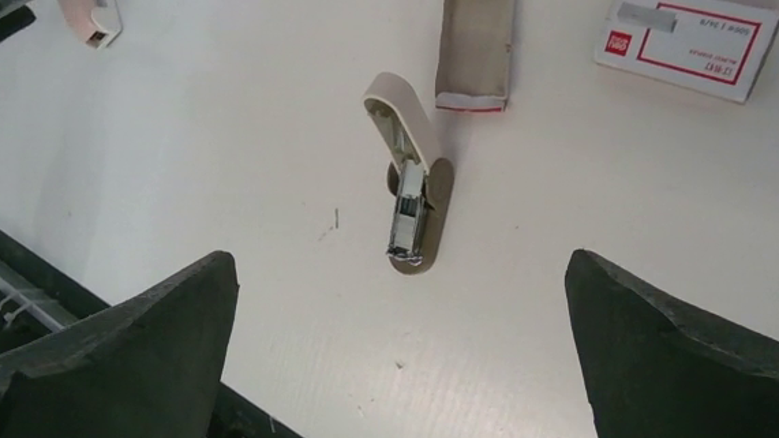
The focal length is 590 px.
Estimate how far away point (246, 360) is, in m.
0.388
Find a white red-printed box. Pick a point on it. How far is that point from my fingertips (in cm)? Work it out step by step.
Where the fingertips would meet: at (400, 261), depth ≈ 14.9 cm
White red-printed box: at (689, 40), depth ≈ 25.1 cm
Ahead = object depth - fingertip depth = 25.1 - 14.9 = 10.2 cm
Right of the fingertips ≈ 12.3 cm
Down from the fingertips ≈ -8.3 cm
Total distance = √(ahead² + right² + down²) = √(10.2² + 12.3² + (-8.3)²) = 18.0 cm
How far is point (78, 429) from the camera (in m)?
0.076
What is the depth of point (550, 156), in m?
0.293
